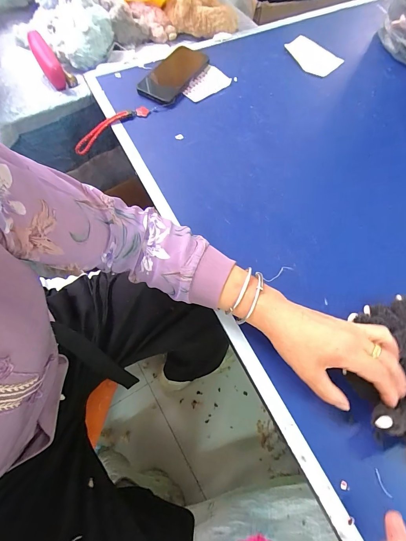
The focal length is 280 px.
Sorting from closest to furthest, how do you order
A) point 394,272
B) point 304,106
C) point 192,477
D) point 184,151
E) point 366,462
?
1. point 366,462
2. point 394,272
3. point 184,151
4. point 304,106
5. point 192,477

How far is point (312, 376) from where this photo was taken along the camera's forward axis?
0.31m

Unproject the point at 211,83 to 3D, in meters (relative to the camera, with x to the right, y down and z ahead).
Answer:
(0.017, -0.378, 0.575)

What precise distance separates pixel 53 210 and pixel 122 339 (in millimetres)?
279

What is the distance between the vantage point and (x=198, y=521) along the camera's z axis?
0.60 meters

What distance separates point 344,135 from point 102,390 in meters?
0.68

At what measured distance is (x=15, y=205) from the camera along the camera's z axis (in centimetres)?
23.9

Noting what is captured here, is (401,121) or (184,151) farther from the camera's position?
(401,121)

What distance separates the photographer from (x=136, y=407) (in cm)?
82.5

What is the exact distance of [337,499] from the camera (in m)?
0.30

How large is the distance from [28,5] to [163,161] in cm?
54.7

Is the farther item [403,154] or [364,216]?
[403,154]

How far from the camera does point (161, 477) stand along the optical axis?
71.7cm

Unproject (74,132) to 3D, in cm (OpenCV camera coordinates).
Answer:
(-27.9, -30.0, 61.7)

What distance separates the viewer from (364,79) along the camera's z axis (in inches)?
23.83

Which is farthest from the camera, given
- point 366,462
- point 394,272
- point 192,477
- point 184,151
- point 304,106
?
point 192,477

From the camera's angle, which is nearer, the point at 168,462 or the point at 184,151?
the point at 184,151

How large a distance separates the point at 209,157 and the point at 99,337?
0.36m

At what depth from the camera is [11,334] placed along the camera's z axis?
0.880 feet

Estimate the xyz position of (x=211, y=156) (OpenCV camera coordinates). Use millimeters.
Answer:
(15, -197, 492)

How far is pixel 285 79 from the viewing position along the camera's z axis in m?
0.59

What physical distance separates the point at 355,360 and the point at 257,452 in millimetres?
638

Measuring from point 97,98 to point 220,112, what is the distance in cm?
23.9
